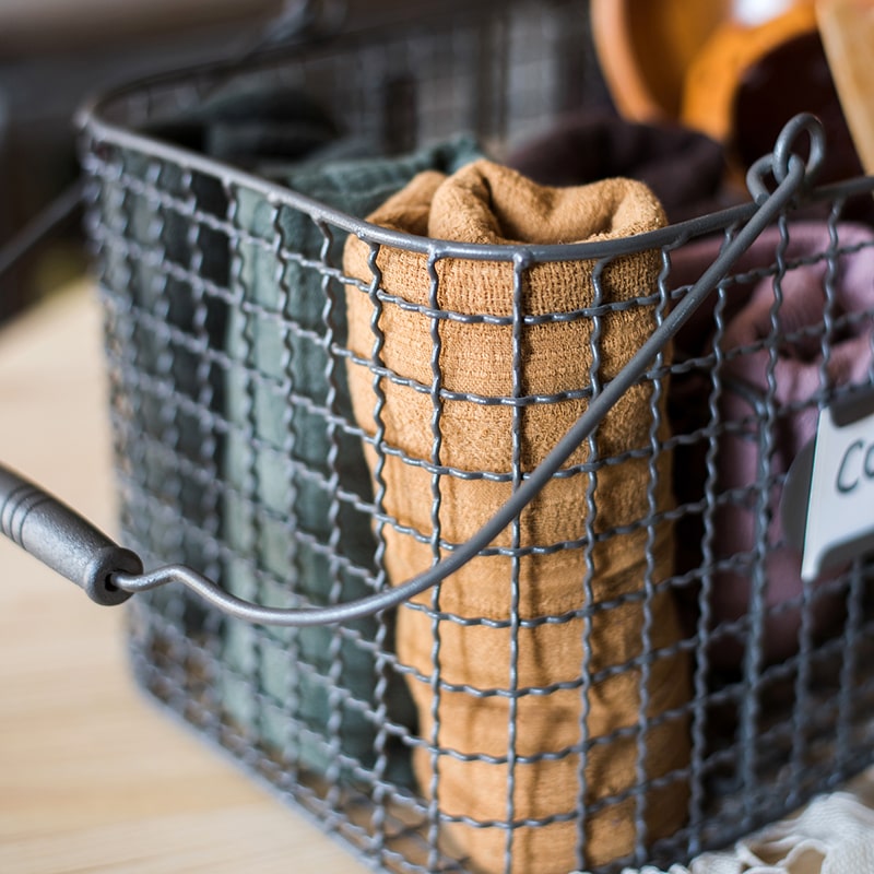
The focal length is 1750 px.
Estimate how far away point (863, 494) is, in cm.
53.2
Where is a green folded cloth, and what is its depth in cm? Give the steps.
Pixel: (302, 477)
Edge pixels: (306, 167), (310, 770)
Size in the image = √((310 − 306)² + (770 − 167)²) = 603 px
Actual size ≈ 19.0 cm
Distance from the camera = focal length × actual size / size in the image = 1750 × 19.0 / 603 = 55.1 cm
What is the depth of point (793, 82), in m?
0.648
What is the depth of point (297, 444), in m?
0.543
